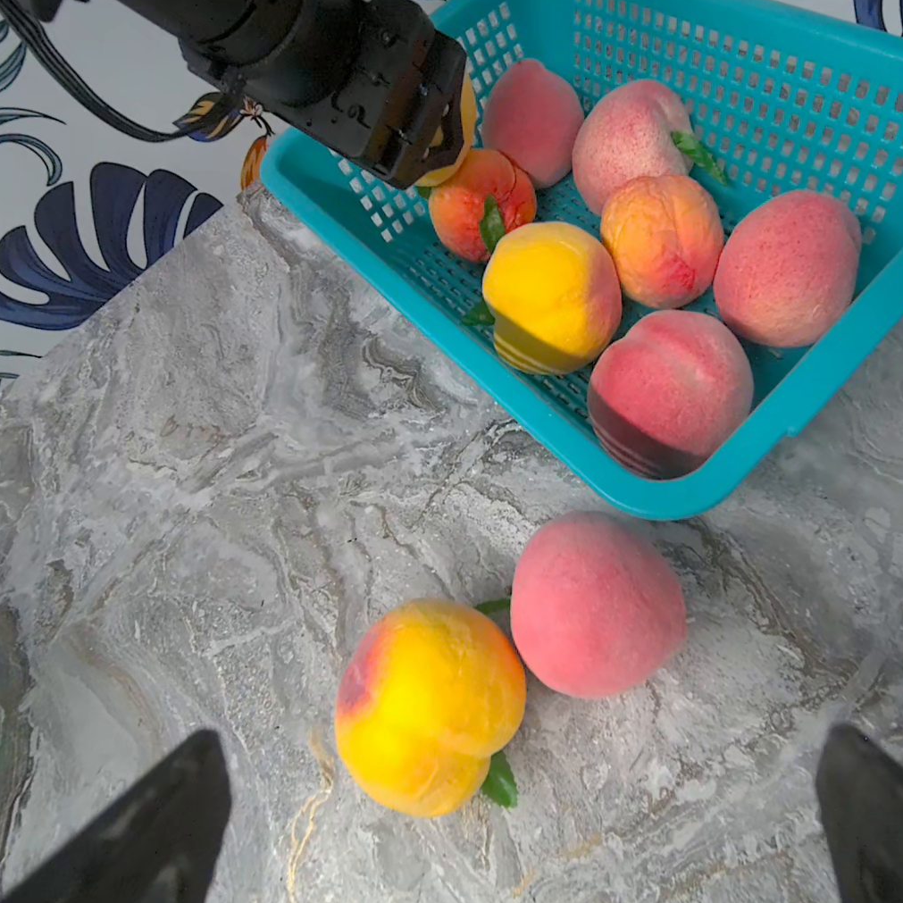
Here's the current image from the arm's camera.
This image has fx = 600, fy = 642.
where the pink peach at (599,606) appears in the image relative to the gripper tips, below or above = Above.
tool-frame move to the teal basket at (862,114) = 6.9 in right / 3.2 in up / 11.5 in forward.
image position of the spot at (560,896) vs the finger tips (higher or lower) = Lower.
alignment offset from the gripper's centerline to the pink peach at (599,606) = 1.0 in right / 3.1 in down.
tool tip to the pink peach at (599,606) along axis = 4.8 in.
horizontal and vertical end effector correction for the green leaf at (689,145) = 3.9 in right / 2.5 in up.
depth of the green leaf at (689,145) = 14.9 in.
